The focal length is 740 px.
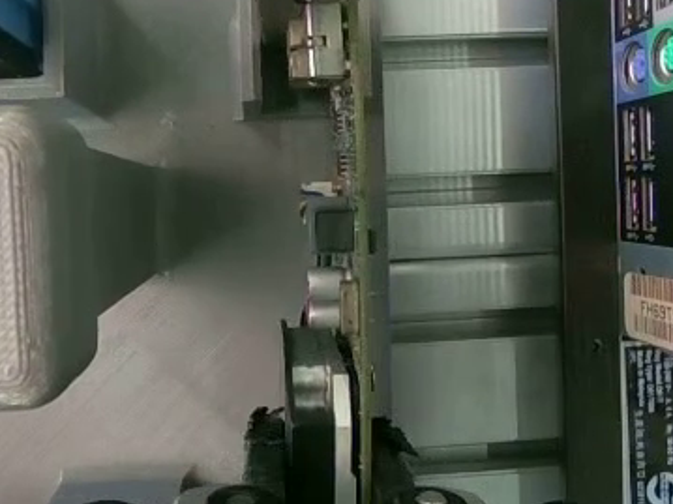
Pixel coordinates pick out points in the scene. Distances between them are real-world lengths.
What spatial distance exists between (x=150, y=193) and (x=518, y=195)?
0.345 ft

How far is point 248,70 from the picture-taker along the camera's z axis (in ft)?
0.554

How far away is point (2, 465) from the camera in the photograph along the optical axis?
0.669 feet

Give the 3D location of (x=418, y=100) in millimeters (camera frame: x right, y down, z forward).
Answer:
(24, -44, 214)

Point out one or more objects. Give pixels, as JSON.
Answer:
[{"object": "gpu", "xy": [353, 193]}]

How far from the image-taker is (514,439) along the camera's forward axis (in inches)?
8.81

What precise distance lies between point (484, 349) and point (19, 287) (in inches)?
6.86

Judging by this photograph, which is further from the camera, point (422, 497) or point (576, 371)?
point (576, 371)

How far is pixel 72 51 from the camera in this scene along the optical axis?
168 millimetres

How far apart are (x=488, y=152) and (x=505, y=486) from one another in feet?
0.324

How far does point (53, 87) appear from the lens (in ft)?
0.526

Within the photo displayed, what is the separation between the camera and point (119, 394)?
206mm

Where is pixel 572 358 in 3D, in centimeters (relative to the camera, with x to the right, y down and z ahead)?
(6.5, 2.9, 20.8)

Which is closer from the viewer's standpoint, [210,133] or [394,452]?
[394,452]

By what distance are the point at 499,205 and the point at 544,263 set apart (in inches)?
0.85

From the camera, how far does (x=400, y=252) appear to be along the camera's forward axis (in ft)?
0.713

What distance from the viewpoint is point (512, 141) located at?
217 mm

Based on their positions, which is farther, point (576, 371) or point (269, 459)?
point (576, 371)
